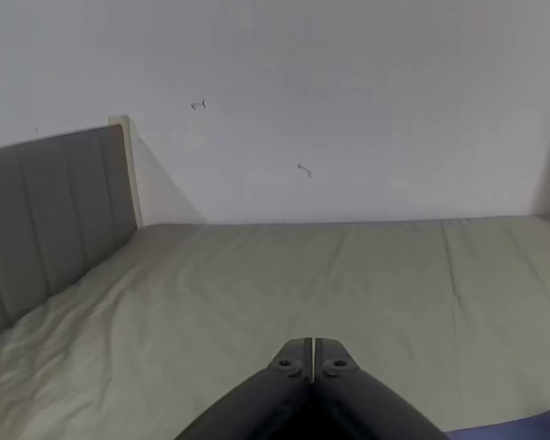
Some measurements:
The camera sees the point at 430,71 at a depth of 94 cm.
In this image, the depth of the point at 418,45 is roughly 92 cm.
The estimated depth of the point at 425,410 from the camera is 39 cm.
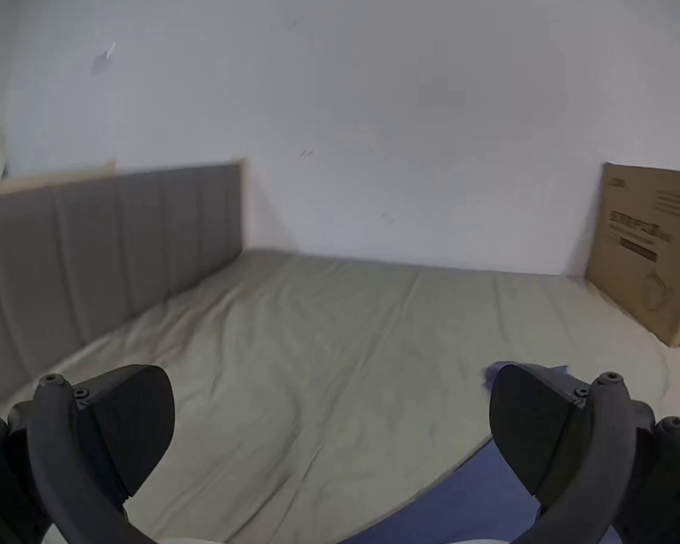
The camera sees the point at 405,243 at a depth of 113 cm.
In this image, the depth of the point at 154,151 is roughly 119 cm.
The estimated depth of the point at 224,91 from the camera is 103 cm.
